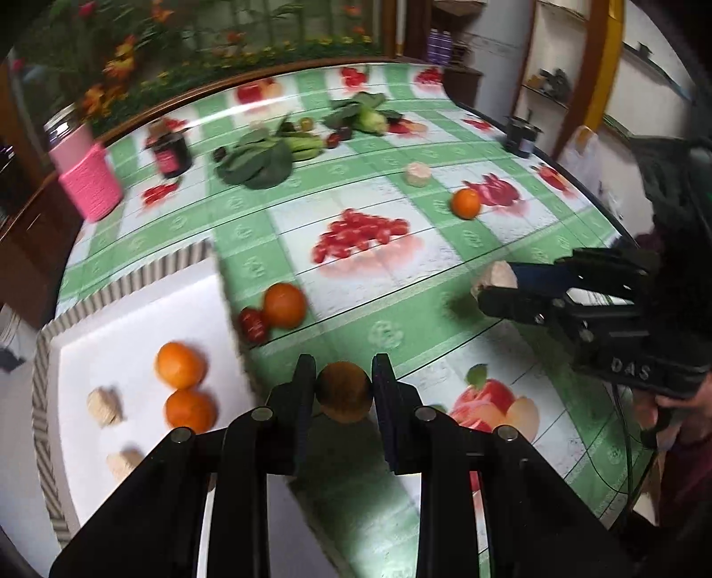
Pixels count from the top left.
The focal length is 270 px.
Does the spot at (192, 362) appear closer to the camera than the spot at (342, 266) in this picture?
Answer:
Yes.
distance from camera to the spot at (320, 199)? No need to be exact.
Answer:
268 millimetres.
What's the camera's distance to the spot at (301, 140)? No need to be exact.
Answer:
297 millimetres.
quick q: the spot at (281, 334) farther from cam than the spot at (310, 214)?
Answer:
No.
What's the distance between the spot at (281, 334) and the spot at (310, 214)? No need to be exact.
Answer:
124 millimetres.
